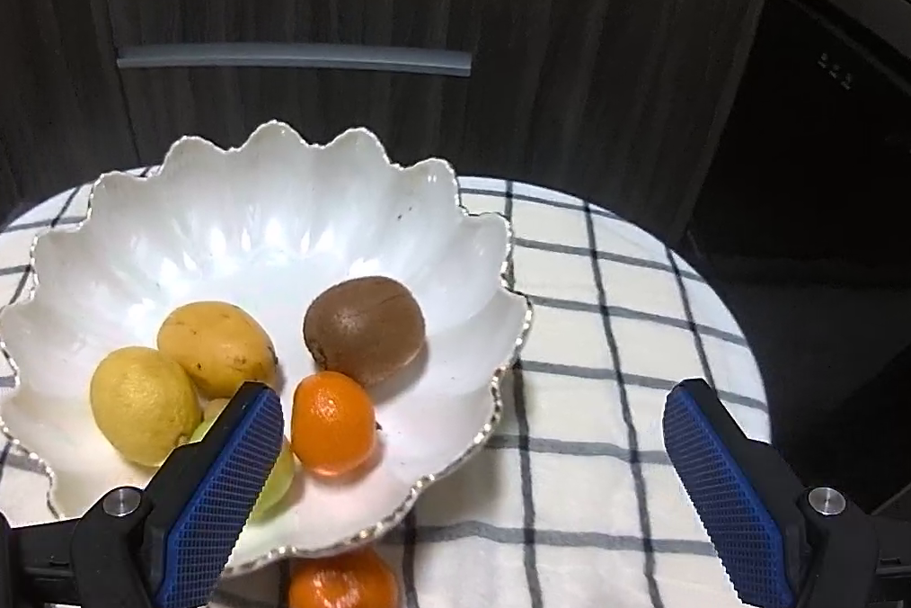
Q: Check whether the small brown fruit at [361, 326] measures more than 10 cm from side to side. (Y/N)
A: N
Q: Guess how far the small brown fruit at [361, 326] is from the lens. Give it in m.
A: 0.261 m
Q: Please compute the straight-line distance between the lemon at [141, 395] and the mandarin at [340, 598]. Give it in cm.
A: 12.4 cm
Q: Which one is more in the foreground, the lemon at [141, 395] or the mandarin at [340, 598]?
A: the mandarin
